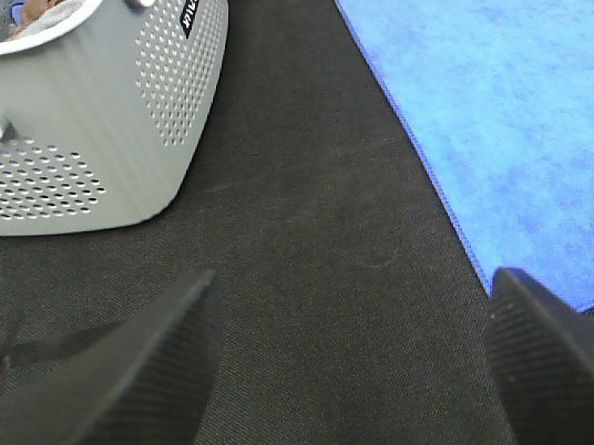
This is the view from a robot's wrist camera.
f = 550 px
**Question:** whats the distance to the basket at pixel (x=112, y=111) from the gripper fingers
**Answer:** Distance is 29.2cm.

**Question:** Need the left-right offset of the towel at pixel (x=532, y=101) wrt the fingertips.
**Answer:** Just about 17.2cm right.

**Question:** how far is the towel at pixel (x=532, y=101) in front of gripper along the direction its pointing
**Answer:** 39.2cm from the fingertips.

